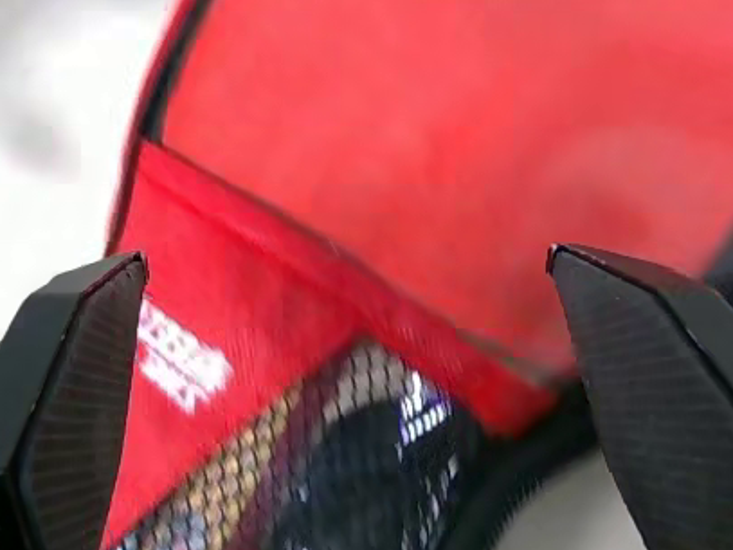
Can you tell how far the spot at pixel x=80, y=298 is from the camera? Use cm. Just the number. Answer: 7.6
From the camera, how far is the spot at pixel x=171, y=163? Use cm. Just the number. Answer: 17.7
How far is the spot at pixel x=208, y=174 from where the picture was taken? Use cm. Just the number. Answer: 17.6
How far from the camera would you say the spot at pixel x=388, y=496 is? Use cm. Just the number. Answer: 14.2
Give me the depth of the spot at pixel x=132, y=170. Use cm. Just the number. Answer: 18.4
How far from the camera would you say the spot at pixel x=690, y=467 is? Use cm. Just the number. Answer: 7.6
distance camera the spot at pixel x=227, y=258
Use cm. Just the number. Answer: 16.5
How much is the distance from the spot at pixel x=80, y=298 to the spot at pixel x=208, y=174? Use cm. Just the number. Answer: 10.4
